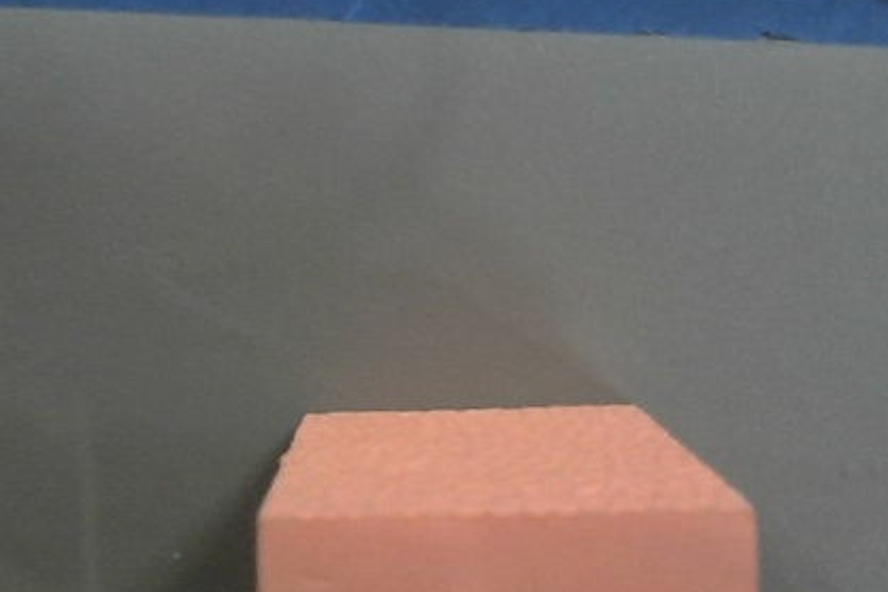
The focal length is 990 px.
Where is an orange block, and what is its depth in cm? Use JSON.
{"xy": [507, 550], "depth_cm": 11.6}
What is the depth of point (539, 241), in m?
0.181
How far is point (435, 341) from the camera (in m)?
0.180
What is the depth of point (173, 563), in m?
0.177
